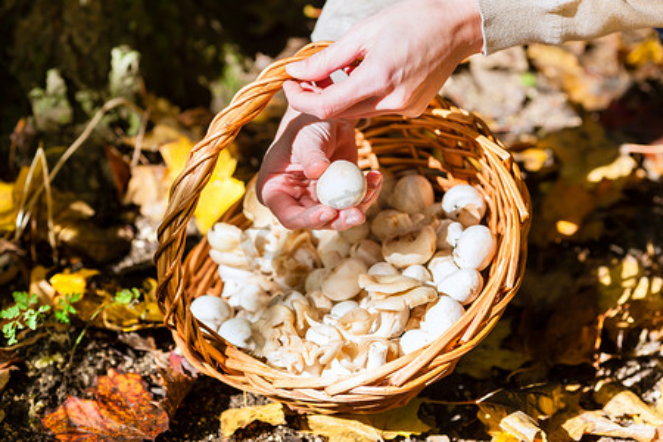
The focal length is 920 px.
Question: Measure the mushroom cap at <410, 248> for me, longest side. (in inches) Reply in plain English.
Answer: At its longest, the mushroom cap at <410, 248> measures roughly 2.0 inches.

Question: Where along the depth axis is the pile of mushrooms at <349, 280>, counting from the camera? (in inches) Reply in plain English.
Answer: Looking through the camera, the pile of mushrooms at <349, 280> is about 32.6 inches away.

Question: Longest side of the pile of mushrooms at <349, 280> — how long? (in inches) Reply in plain English.
Answer: The true length of the pile of mushrooms at <349, 280>, not its pixel size, is 10.9 inches.

Question: Estimate the physical length of the white mushroom at <386, 283> from the picture. (in inches) Reply in plain English.
Answer: The physical length of the white mushroom at <386, 283> comes to roughly 2.1 inches.

